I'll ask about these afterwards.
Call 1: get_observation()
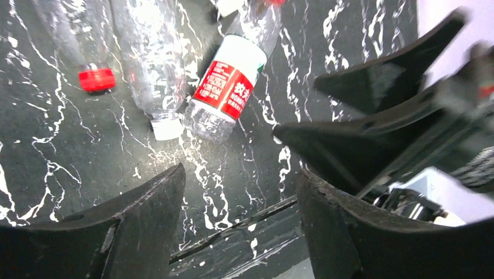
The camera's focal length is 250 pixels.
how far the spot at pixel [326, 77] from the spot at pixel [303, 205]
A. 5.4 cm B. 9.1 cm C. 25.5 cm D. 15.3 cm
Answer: D
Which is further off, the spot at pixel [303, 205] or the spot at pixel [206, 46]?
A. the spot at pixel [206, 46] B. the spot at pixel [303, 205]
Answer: A
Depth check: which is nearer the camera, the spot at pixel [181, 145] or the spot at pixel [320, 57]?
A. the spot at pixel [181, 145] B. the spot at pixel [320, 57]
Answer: A
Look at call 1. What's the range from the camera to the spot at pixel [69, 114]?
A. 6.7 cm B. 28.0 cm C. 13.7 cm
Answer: B
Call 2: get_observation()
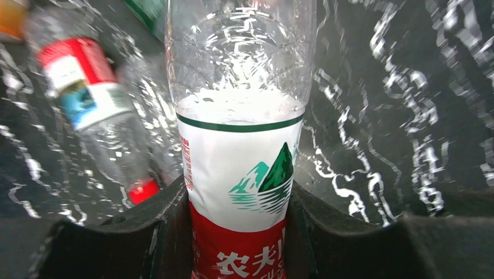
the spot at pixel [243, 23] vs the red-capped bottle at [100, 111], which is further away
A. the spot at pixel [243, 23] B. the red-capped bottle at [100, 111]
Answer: B
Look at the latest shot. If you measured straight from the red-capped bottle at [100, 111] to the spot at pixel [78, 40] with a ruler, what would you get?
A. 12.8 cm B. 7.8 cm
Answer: B
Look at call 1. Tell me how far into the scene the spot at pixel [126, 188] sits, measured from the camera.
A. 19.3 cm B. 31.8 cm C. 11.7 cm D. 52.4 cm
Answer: B
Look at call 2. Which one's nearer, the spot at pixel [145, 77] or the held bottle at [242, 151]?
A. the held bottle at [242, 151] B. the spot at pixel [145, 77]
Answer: A
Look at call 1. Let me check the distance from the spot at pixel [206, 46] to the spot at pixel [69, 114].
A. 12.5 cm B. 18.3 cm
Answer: B
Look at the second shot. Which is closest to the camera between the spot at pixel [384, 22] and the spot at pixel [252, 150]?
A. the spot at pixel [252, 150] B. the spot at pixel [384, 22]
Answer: A
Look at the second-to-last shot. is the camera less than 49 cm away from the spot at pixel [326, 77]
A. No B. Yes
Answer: B
